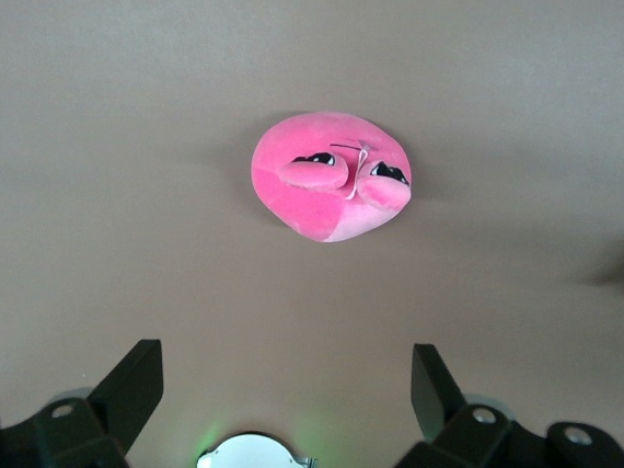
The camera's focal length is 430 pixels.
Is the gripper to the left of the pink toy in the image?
Yes

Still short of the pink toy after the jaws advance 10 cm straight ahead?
Yes

